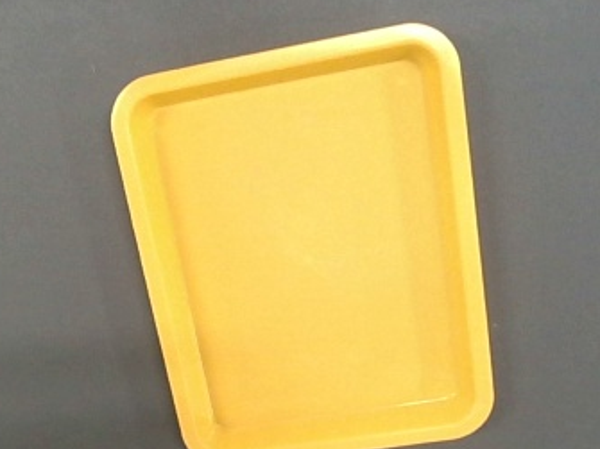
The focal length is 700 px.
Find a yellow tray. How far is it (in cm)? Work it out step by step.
Location: (300, 185)
Opposite edges: (147, 284), (474, 223)
Apparent size = √((474 - 147)² + (284 - 223)²) = 333 px
Real size ≈ 26.3 cm
Depth = focal length · real size / apparent size = 700 · 26.3 / 333 = 55.3 cm
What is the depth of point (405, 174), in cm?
55.5
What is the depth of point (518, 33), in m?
0.521
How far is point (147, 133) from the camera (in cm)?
55.2
